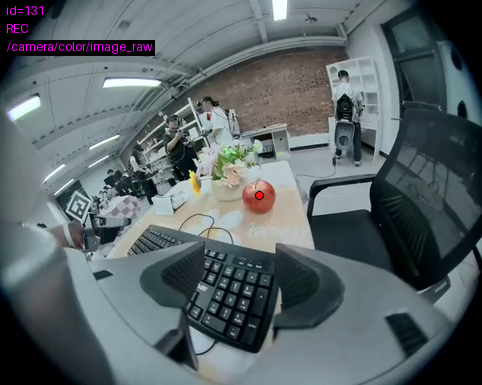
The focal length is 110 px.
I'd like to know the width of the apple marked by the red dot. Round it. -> 8 centimetres
